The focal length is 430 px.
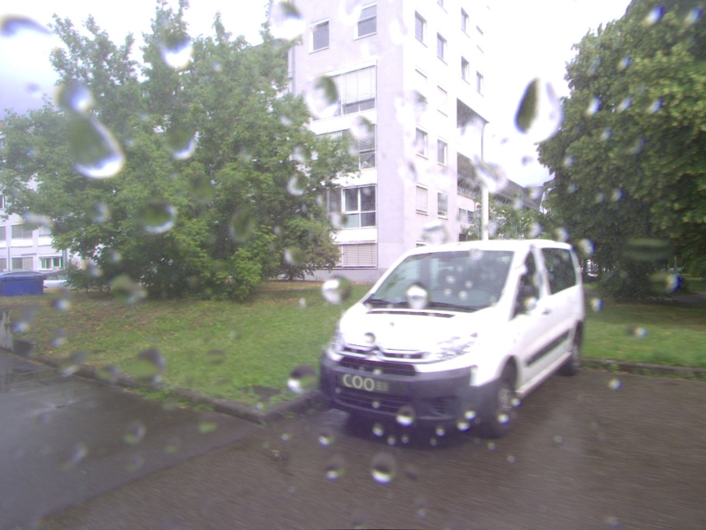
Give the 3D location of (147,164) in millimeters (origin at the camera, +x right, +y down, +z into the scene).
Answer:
(-4230, -1991, 9180)

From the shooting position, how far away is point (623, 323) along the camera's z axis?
11.3 m

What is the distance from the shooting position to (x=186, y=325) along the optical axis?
9161 mm

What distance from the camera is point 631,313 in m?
13.8

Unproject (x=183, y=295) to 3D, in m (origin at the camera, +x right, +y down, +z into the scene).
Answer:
(-4.65, 0.80, 12.09)

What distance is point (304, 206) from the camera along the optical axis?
39.5ft

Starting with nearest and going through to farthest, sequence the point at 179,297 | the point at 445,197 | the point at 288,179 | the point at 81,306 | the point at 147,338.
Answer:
the point at 147,338
the point at 81,306
the point at 179,297
the point at 288,179
the point at 445,197

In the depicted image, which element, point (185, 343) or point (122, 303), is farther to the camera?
point (122, 303)

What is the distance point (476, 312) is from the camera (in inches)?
158

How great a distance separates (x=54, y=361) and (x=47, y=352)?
0.76 m

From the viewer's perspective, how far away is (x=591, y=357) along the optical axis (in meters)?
6.78

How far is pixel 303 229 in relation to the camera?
10833 mm

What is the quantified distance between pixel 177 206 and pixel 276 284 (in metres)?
10.1

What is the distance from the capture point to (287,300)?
12.0 meters

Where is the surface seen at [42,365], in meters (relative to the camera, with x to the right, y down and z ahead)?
(-5.26, 1.64, 7.56)

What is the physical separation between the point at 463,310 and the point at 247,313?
7008 millimetres

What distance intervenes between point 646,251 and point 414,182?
37.5 feet

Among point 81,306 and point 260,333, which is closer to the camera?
point 260,333

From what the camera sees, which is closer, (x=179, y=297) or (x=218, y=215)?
(x=218, y=215)

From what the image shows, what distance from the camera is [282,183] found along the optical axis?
11.5 meters

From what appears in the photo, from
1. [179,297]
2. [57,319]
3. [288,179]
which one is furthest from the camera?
[288,179]

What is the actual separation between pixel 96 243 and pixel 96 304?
4.90ft

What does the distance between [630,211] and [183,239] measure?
12.9 meters
